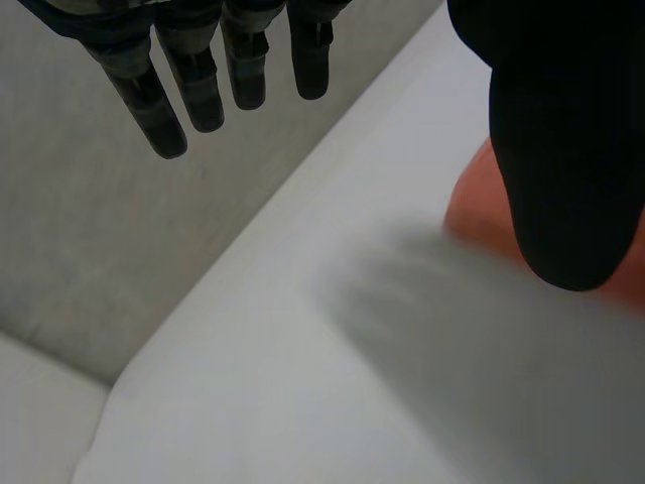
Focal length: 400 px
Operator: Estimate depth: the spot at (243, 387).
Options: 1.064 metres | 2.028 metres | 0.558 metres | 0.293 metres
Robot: 0.293 metres
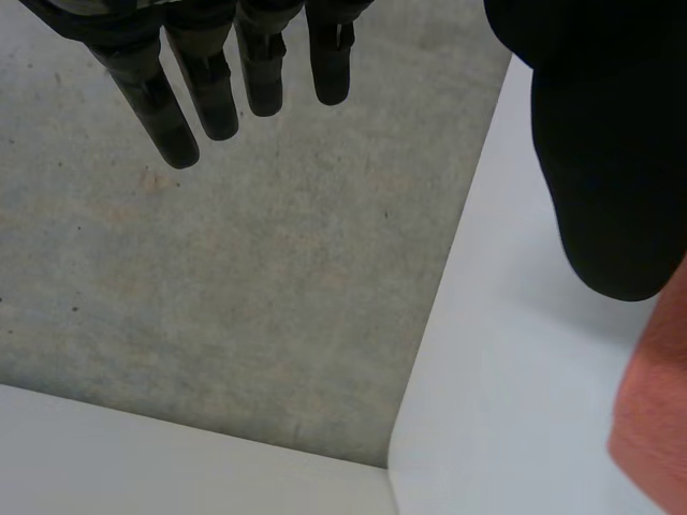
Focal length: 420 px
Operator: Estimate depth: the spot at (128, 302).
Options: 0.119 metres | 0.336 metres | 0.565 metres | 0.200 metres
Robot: 0.565 metres
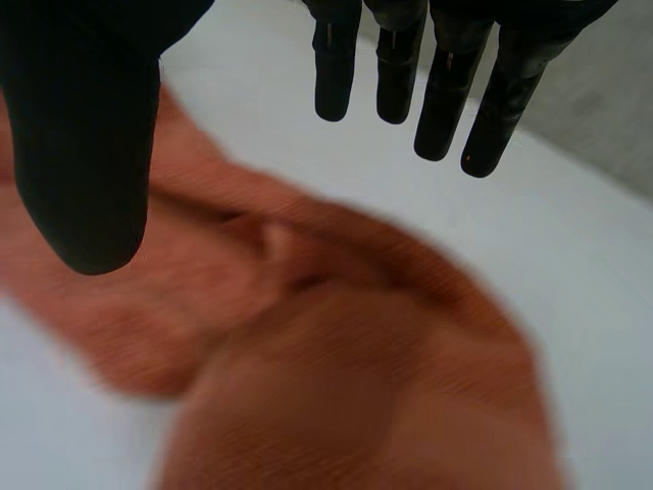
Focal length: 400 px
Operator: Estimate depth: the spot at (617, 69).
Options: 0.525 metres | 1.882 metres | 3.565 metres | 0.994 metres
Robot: 0.525 metres
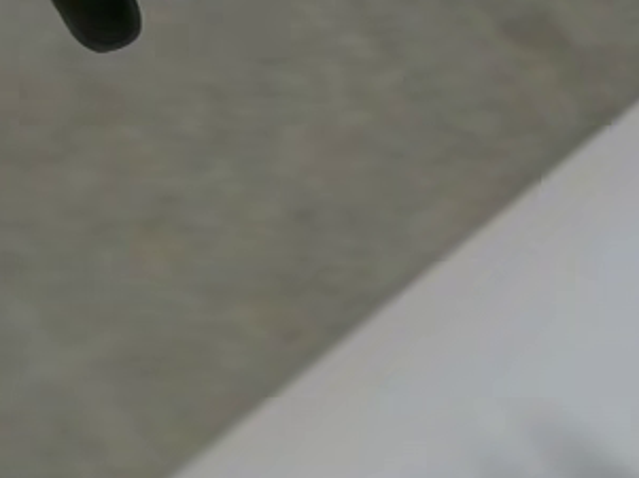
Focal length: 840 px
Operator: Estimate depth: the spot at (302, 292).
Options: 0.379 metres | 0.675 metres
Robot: 0.675 metres
